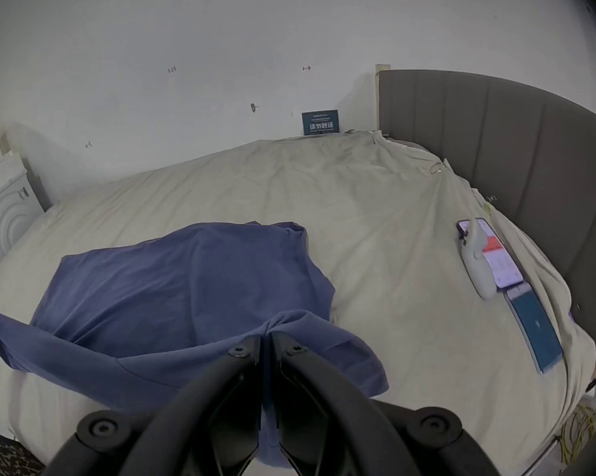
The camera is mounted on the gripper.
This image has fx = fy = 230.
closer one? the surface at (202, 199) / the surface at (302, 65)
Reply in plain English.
That would be the surface at (202, 199).
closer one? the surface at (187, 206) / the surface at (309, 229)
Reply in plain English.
That would be the surface at (309, 229).
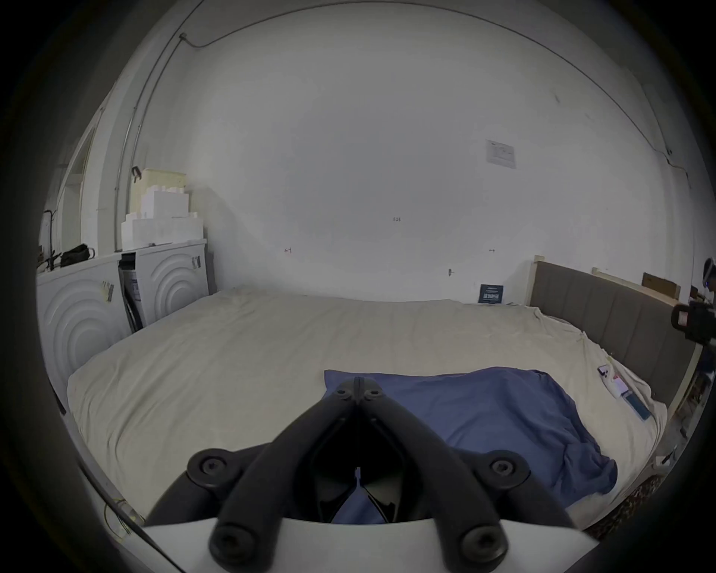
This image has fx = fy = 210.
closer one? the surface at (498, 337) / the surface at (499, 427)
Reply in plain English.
That would be the surface at (499, 427).
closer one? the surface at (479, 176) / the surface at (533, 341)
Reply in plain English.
That would be the surface at (533, 341).
